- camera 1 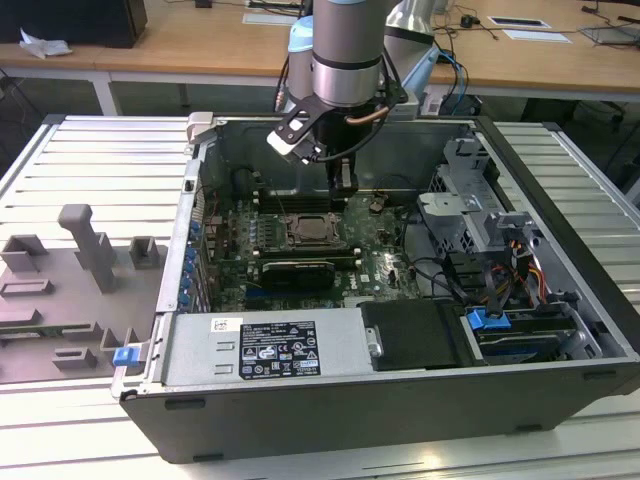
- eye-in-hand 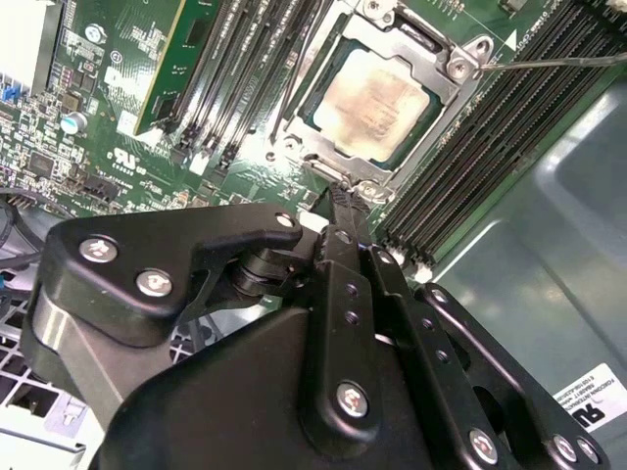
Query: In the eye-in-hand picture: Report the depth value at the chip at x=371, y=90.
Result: 6.8 in
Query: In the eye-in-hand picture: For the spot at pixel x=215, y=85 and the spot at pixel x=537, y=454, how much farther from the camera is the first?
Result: 3.9 in
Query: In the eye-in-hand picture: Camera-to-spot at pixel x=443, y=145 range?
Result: 7.6 in
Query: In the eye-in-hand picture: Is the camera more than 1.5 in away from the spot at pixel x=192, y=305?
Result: yes
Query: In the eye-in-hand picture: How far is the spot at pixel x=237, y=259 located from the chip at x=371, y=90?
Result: 4.2 in
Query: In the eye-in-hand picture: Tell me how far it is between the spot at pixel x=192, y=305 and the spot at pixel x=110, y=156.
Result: 5.6 in
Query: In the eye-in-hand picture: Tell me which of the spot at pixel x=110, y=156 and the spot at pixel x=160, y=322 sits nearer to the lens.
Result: the spot at pixel x=160, y=322
